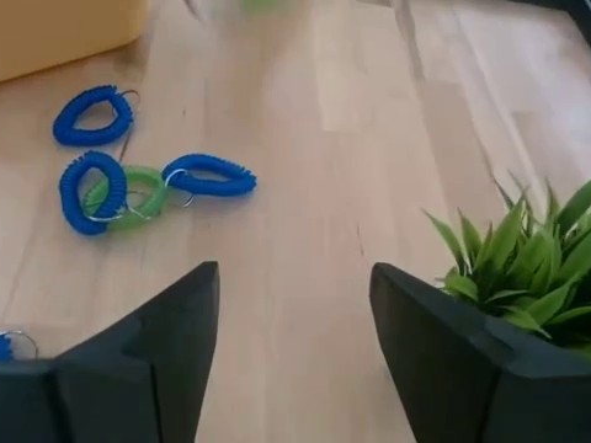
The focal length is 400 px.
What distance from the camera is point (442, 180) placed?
0.327 m

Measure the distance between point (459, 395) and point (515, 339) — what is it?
13 mm

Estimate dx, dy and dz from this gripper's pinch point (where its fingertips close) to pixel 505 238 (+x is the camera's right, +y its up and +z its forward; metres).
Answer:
(0.082, 0.012, 0.056)

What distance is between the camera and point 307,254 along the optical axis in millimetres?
263

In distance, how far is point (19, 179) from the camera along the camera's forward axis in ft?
0.767

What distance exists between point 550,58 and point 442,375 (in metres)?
0.507

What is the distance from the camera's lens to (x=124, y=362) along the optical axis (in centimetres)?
5.5

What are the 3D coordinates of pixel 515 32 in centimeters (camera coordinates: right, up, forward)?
(24.6, 21.3, 47.4)

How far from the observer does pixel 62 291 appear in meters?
0.209

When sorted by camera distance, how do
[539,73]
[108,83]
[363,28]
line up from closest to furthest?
[108,83] → [363,28] → [539,73]

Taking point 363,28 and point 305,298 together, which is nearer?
point 305,298

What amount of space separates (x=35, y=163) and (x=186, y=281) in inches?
8.46

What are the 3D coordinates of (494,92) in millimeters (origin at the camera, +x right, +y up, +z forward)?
(190, 124, 405)

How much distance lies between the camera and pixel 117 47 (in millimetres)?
311

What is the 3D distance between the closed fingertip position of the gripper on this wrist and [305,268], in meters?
0.148

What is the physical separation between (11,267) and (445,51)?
0.425m

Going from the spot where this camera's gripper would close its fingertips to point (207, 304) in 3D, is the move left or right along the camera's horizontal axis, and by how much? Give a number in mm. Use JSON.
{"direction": "left", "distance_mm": 20}

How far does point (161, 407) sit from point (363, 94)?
0.336 m

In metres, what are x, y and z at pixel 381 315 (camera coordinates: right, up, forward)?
(0.020, -0.023, 0.100)

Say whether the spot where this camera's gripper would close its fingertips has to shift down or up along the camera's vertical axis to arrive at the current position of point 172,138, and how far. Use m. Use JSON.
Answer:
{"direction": "up", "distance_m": 0.078}

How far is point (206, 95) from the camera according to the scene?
0.309 metres

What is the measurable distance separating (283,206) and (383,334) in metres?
0.183

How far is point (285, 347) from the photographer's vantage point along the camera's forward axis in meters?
0.229

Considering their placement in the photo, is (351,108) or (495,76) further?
(495,76)

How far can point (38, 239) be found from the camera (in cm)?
21.9

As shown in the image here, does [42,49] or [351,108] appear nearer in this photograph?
[42,49]

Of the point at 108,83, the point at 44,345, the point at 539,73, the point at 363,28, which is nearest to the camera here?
the point at 44,345
